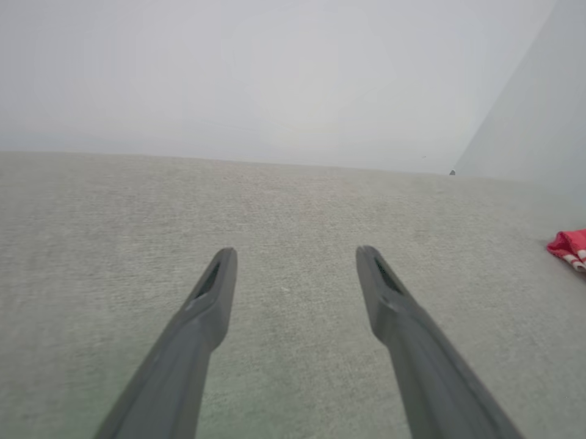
Q: distance between pixel (354,291) and pixel (278,197)?
Options: 0.113 m | 0.161 m
0.113 m
Q: distance between pixel (362,39) and pixel (264,108)?
Options: 0.246 m | 0.346 m | 0.175 m | 0.487 m
0.175 m
Q: distance between pixel (510,358) and pixel (553,370)?
Options: 0.050 m | 0.033 m
0.033 m
Please tell me whether pixel (354,291) or pixel (264,108) is farther from the camera.
Options: pixel (264,108) | pixel (354,291)
pixel (264,108)
Which one is more distant from the lens: pixel (362,39) or pixel (453,72)?
Options: pixel (453,72) | pixel (362,39)
pixel (453,72)
